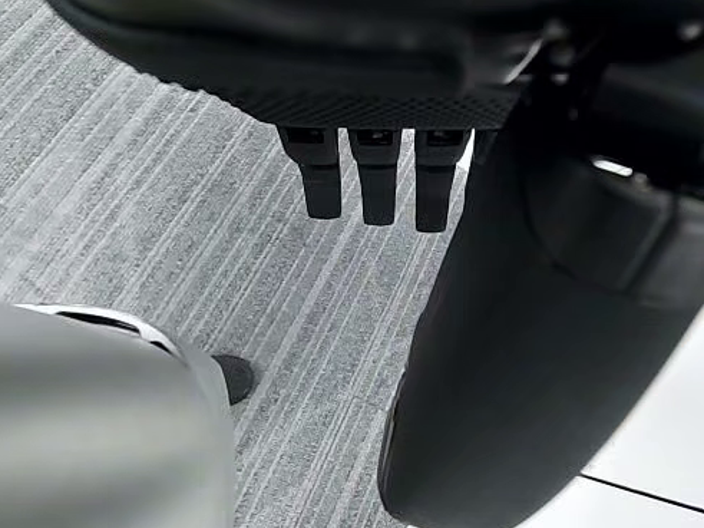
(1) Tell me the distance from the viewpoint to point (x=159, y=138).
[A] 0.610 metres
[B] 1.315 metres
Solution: [A]
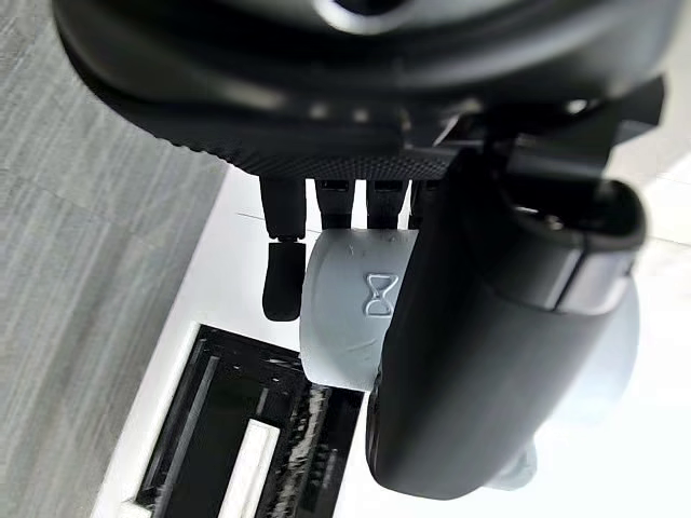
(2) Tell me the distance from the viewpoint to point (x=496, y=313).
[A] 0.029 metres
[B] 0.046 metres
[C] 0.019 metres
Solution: [B]
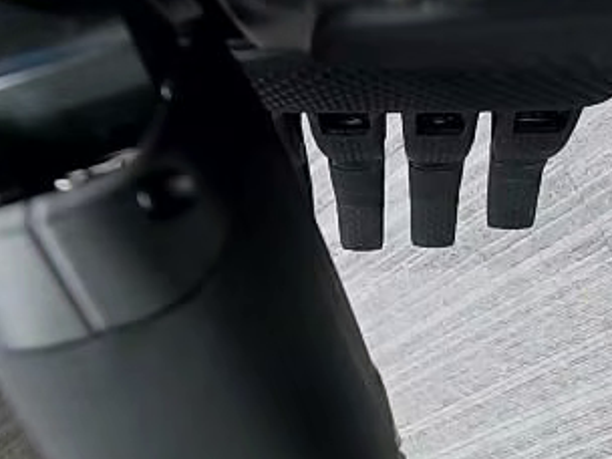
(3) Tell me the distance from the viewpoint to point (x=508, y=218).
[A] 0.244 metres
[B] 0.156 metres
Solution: [B]
